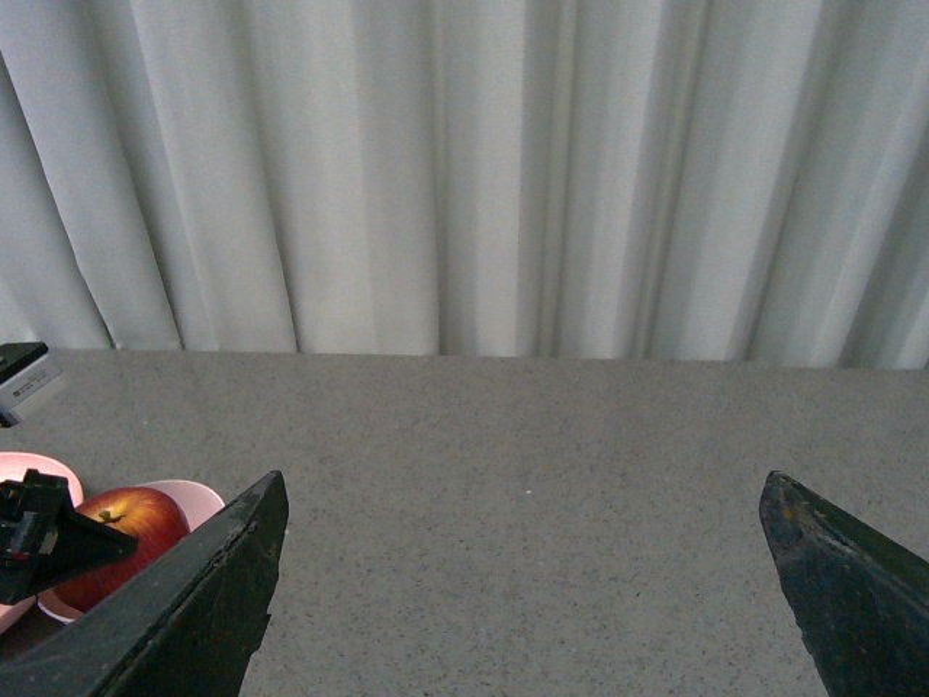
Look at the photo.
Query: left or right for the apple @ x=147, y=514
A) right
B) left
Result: B) left
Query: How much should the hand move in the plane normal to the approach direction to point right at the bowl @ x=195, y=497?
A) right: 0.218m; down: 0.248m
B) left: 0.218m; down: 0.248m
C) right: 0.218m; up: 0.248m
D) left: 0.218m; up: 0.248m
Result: B) left: 0.218m; down: 0.248m
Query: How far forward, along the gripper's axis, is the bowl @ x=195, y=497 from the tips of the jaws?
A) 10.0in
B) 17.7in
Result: A) 10.0in
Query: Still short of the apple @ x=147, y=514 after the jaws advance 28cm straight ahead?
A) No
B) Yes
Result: A) No
